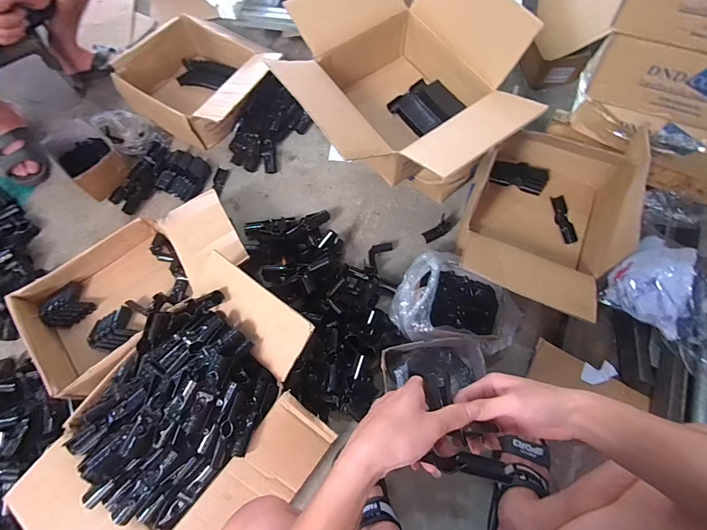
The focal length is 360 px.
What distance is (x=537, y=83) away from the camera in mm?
1105

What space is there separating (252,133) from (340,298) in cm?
55.4

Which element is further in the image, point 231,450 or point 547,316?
point 547,316

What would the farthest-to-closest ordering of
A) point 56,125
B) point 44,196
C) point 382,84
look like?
point 56,125 → point 44,196 → point 382,84

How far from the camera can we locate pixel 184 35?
113.0cm

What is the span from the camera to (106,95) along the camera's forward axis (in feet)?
3.972

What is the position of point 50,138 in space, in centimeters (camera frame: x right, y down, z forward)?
(-86.2, -35.9, 104.2)

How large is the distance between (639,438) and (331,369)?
1.666 ft

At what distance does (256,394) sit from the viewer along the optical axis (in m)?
0.660

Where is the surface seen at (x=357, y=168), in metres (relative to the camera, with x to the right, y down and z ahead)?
(0.013, -0.276, 1.034)

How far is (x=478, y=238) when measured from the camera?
763mm

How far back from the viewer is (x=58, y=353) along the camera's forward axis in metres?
0.795

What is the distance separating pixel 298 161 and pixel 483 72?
529mm

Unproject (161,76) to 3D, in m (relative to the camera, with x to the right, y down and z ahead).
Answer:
(-0.597, -0.587, 1.135)

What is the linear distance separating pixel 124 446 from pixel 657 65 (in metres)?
1.096

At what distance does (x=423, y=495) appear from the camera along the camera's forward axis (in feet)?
2.379

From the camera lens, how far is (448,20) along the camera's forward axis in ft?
2.591

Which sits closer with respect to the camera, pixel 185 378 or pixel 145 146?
pixel 185 378

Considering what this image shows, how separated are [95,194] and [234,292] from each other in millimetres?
602

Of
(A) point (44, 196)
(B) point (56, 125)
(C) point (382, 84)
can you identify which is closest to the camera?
(C) point (382, 84)

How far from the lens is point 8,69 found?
1215mm

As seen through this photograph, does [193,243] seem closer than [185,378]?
No

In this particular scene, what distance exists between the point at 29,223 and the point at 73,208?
0.110 meters
